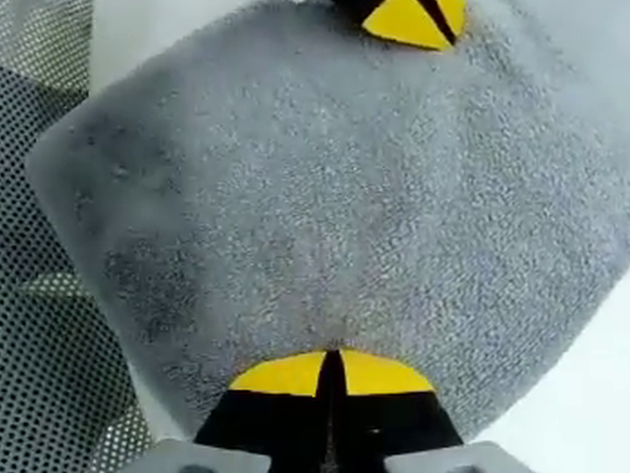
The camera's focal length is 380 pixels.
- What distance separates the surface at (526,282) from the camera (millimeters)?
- Around 121 millimeters.
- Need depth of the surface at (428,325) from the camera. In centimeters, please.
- I'd estimate 12.1 centimeters.
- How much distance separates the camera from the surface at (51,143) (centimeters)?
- 12.9 centimeters.
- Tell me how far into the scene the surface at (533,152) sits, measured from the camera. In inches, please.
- That's 5.0 inches.
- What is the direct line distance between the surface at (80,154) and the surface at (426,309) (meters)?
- Estimated: 0.141 meters.
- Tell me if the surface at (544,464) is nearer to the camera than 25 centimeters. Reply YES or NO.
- YES
